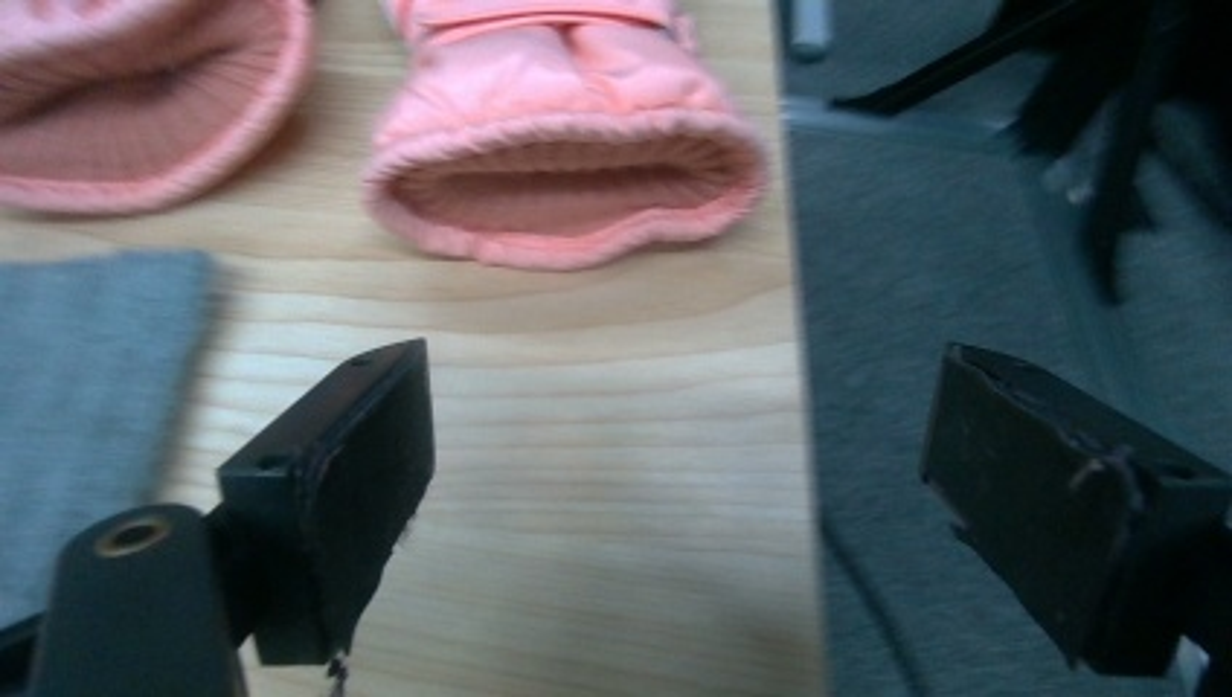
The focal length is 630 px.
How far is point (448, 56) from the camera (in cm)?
15.2
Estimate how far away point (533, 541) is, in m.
0.137
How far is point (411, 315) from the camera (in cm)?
16.7
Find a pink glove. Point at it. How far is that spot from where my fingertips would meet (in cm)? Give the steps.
Where the fingertips would meet: at (664, 384), depth ≈ 11.2 cm
Pink glove: at (570, 152), depth ≈ 14.4 cm
Forward = object depth - fingertip depth = 14.4 - 11.2 = 3.2 cm
Right of the fingertips ≈ -1.9 cm
Down from the fingertips ≈ -5.1 cm
Distance = sqrt(forward^2 + right^2 + down^2) = sqrt(3.2^2 + (-1.9)^2 + (-5.1)^2) = 6.3 cm
